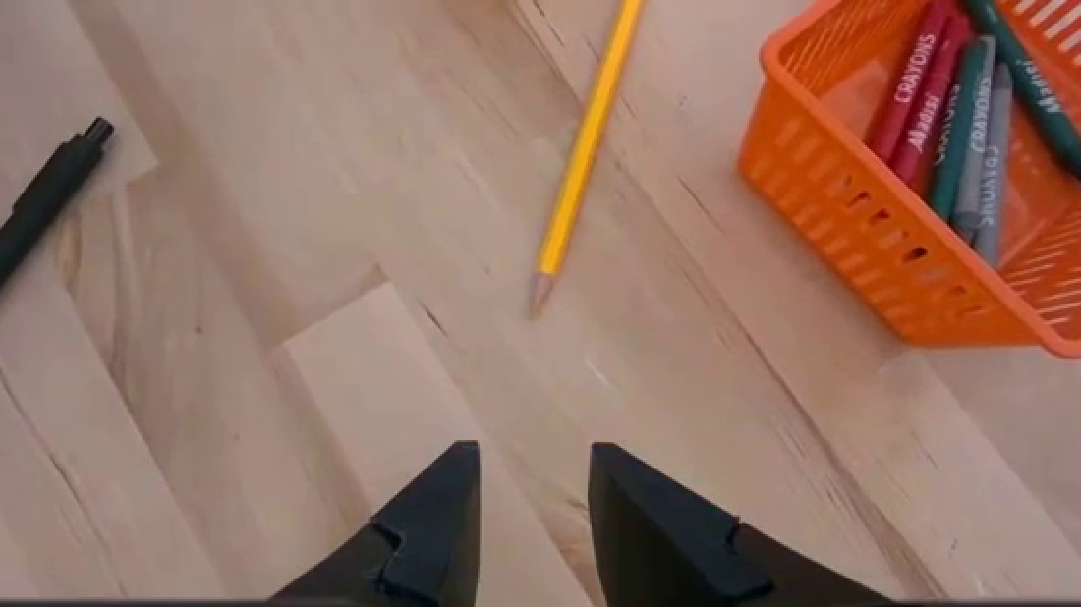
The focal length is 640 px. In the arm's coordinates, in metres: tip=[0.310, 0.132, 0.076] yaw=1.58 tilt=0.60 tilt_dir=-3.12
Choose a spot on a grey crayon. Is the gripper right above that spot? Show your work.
Grey crayon: at (993, 179)
Going straight down, the gripper lands at: (518, 489)
Offset right in the image ≈ 0.164 m
Offset up in the image ≈ 0.104 m
Image right, in the arm's axes = (cos(yaw), sin(yaw)) = (cos(1.58), sin(1.58)) = (-0.009, 1.000)
Image up, in the arm's axes = (-sin(yaw), cos(yaw)) = (-1.000, -0.009)
Move = offset right × image right + offset up × image up = 0.164 × (-0.009, 1.000) + 0.104 × (-1.000, -0.009) = (-0.105, 0.163) m
Target = tip + move = (0.310, 0.132) + (-0.105, 0.163) = (0.205, 0.295) m
Distance to move = √((-0.105)² + 0.163²) = 0.194 m
Lined up (within 0.02 m)? 0.194 ≥ 0.02, so no
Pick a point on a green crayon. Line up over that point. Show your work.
Green crayon: at (1042, 105)
Going straight down, the gripper lands at: (518, 489)
Offset right in the image ≈ 0.187 m
Offset up in the image ≈ 0.134 m
Image right, in the arm's axes = (cos(yaw), sin(yaw)) = (cos(1.58), sin(1.58)) = (-0.009, 1.000)
Image up, in the arm's axes = (-sin(yaw), cos(yaw)) = (-1.000, -0.009)
Move = offset right × image right + offset up × image up = 0.187 × (-0.009, 1.000) + 0.134 × (-1.000, -0.009) = (-0.136, 0.186) m
Target = tip + move = (0.310, 0.132) + (-0.136, 0.186) = (0.174, 0.318) m
Distance to move = √((-0.136)² + 0.186²) = 0.230 m
Lined up before moving (within 0.02 m)? 0.230 ≥ 0.02, so no
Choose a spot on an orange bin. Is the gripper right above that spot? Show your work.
Orange bin: at (954, 303)
Going straight down, the gripper lands at: (518, 489)
Offset right in the image ≈ 0.120 m
Offset up in the image ≈ 0.050 m
Image right, in the arm's axes = (cos(yaw), sin(yaw)) = (cos(1.58), sin(1.58)) = (-0.009, 1.000)
Image up, in the arm's axes = (-sin(yaw), cos(yaw)) = (-1.000, -0.009)
Move = offset right × image right + offset up × image up = 0.120 × (-0.009, 1.000) + 0.050 × (-1.000, -0.009) = (-0.051, 0.120) m
Target = tip + move = (0.310, 0.132) + (-0.051, 0.120) = (0.259, 0.252) m
Distance to move = √((-0.051)² + 0.120²) = 0.130 m
Lined up (within 0.02 m)? 0.130 ≥ 0.02, so no
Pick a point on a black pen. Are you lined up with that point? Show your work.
Black pen: at (73, 164)
Going straight down, the gripper lands at: (518, 489)
Offset right in the image ≈ -0.148 m
Offset up in the image ≈ 0.105 m
Image right, in the arm's axes = (cos(yaw), sin(yaw)) = (cos(1.58), sin(1.58)) = (-0.009, 1.000)
Image up, in the arm's axes = (-sin(yaw), cos(yaw)) = (-1.000, -0.009)
Move = offset right × image right + offset up × image up = -0.148 × (-0.009, 1.000) + 0.105 × (-1.000, -0.009) = (-0.104, -0.149) m
Target = tip + move = (0.310, 0.132) + (-0.104, -0.149) = (0.206, -0.017) m
Distance to move = √((-0.104)² + (-0.149)²) = 0.182 m
Lined up (within 0.02 m)? 0.182 ≥ 0.02, so no
